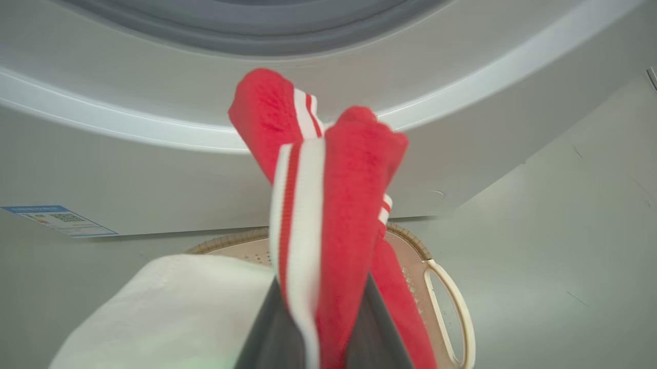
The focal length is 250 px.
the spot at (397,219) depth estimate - 445 mm
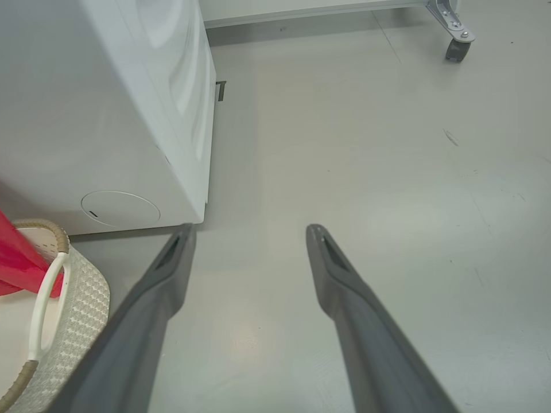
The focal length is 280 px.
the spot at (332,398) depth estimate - 322 mm
